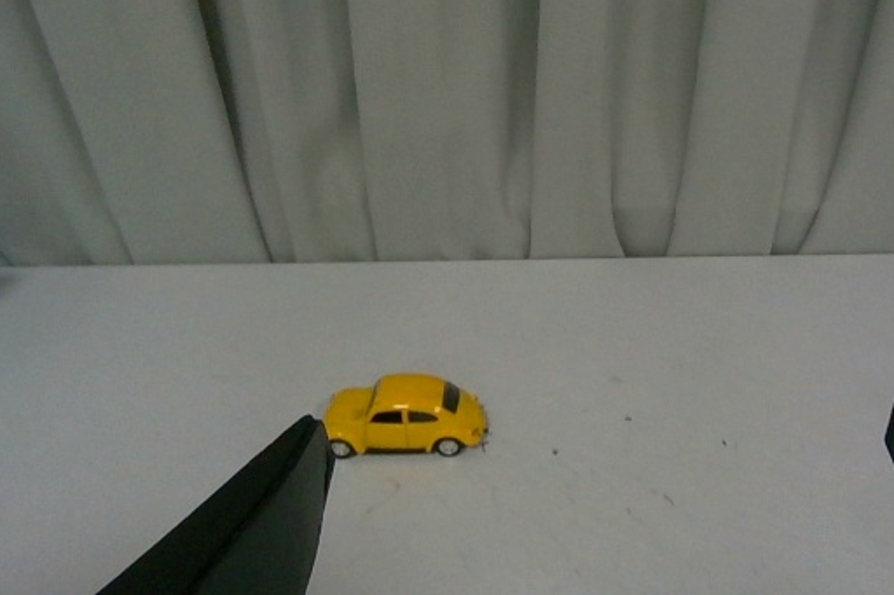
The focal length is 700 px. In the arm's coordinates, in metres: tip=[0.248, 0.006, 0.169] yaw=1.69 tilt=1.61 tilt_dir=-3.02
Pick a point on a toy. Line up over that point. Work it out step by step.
Toy: at (414, 412)
Where the gripper would land: below the image
Offset right in the image ≈ -0.076 m
Offset up in the image ≈ 0.240 m
Image right, in the arm's axes = (cos(yaw), sin(yaw)) = (cos(1.69), sin(1.69)) = (-0.119, 0.993)
Image up, in the arm's axes = (-sin(yaw), cos(yaw)) = (-0.993, -0.119)
Move = offset right × image right + offset up × image up = -0.076 × (-0.119, 0.993) + 0.240 × (-0.993, -0.119) = (-0.229, -0.104) m
Target = tip + move = (0.248, 0.006) + (-0.229, -0.104) = (0.019, -0.098) m
Distance to move = √((-0.229)² + (-0.104)²) = 0.252 m
Lined up already (within 0.02 m)? 0.252 ≥ 0.02, so no
